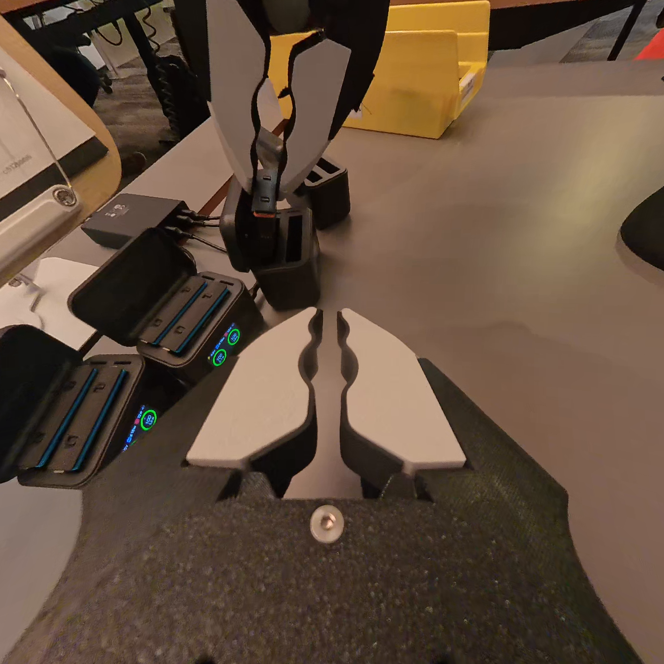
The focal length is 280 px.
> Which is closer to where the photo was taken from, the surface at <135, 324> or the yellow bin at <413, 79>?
The surface at <135, 324>
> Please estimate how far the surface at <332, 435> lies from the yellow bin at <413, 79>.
Approximately 0.402 meters
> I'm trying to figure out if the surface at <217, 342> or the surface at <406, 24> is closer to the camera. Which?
The surface at <217, 342>
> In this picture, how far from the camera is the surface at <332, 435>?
Approximately 0.185 meters
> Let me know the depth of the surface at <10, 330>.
Approximately 0.147 meters
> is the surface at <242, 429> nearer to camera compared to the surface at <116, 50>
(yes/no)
Yes
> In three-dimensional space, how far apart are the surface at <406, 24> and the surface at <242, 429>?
Approximately 0.531 meters
